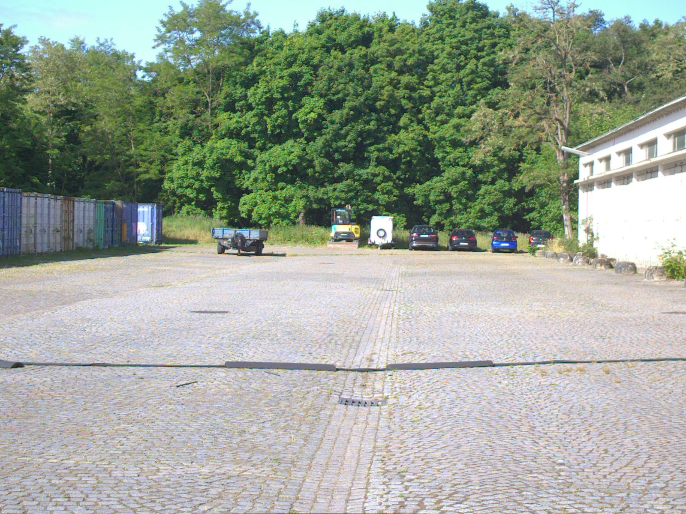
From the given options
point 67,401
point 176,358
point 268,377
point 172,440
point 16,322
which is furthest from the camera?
point 16,322

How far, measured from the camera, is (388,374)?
1611 cm

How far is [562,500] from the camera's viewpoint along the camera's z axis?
27.5 ft

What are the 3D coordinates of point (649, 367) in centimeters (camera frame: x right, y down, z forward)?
(334, 119, 1605)

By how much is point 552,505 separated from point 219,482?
2053 millimetres

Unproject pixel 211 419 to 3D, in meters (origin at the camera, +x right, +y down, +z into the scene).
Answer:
(-1.06, 1.30, 11.76)

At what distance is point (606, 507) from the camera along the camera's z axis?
8.22 meters

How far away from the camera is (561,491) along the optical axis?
8.75 metres

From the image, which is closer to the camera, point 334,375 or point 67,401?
point 67,401

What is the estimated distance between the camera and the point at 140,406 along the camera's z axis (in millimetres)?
12534

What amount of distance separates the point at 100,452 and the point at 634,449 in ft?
12.2

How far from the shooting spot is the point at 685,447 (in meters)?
10.4

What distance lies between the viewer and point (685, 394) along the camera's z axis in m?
13.7

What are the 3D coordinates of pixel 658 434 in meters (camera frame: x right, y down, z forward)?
(2.36, 1.32, 11.04)

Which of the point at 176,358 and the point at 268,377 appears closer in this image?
the point at 268,377

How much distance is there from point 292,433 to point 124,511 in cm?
342

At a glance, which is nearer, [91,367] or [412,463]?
[412,463]

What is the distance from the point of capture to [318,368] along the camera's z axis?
627 inches

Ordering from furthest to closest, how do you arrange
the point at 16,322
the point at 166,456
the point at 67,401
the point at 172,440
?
the point at 16,322
the point at 67,401
the point at 172,440
the point at 166,456

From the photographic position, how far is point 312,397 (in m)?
13.8

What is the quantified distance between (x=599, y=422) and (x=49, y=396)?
15.8 ft

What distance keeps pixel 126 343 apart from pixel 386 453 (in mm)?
8614

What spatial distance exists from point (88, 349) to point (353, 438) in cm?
704
